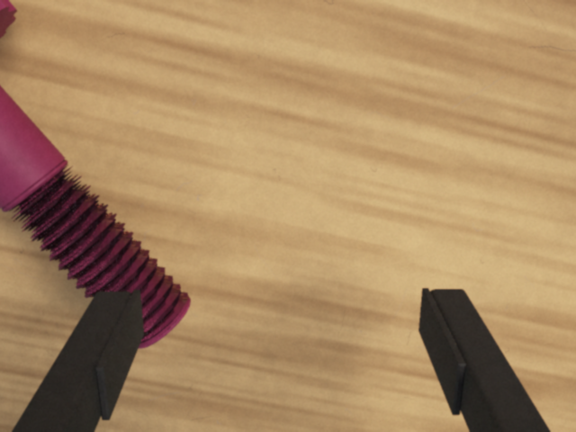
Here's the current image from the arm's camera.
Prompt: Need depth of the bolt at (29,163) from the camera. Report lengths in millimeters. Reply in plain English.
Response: The bolt at (29,163) sits 141 millimeters from the camera.

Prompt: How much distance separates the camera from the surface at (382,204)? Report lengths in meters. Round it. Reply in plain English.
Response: The surface at (382,204) sits 0.18 meters from the camera.

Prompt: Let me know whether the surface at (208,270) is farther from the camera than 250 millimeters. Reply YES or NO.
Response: NO.

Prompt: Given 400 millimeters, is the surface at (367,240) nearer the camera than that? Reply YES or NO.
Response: YES.

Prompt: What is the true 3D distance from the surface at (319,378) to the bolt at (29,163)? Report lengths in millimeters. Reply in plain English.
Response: Going straight from the surface at (319,378) to the bolt at (29,163) covers 113 millimeters.

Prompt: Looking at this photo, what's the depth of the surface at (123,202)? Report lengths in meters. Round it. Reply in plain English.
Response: The camera sees the surface at (123,202) at a depth of 0.18 meters.

